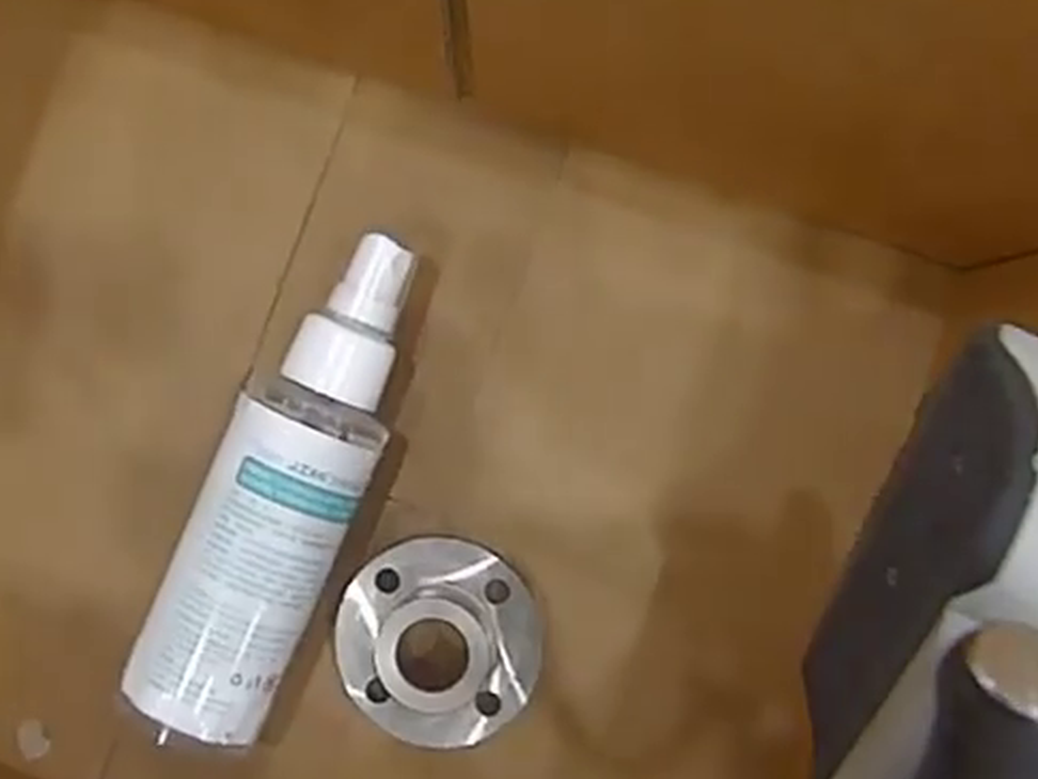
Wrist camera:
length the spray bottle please 13.4 centimetres
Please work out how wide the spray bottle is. 3.6 centimetres
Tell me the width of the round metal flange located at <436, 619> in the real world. 5.3 centimetres
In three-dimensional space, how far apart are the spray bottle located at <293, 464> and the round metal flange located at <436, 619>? 5.8 centimetres
